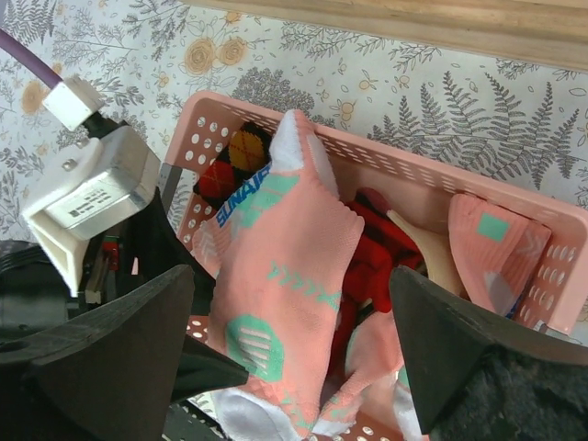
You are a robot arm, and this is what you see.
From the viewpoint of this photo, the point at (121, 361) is 8.8 centimeters away.
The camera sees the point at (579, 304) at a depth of 20.6 centimeters.
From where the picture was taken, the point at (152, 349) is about 10.6 centimeters away.
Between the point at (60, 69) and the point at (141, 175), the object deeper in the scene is the point at (60, 69).
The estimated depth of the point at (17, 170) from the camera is 54.1 centimeters.
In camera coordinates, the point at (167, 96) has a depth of 43.7 centimeters.
